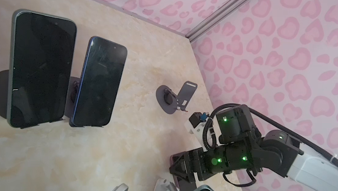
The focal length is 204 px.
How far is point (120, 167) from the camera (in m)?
0.412
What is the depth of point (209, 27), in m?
0.870
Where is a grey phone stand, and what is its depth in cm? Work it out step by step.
Location: (177, 97)
Edge pixels: (157, 100), (192, 95)
Span in pixels = sqrt((192 - 157)**2 + (100 - 95)**2) = 35 px
Real span ~ 10.0 cm
Distance from the camera = focal length * real span / span in pixels = 204 * 10.0 / 35 = 58.3 cm
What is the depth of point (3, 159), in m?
0.278
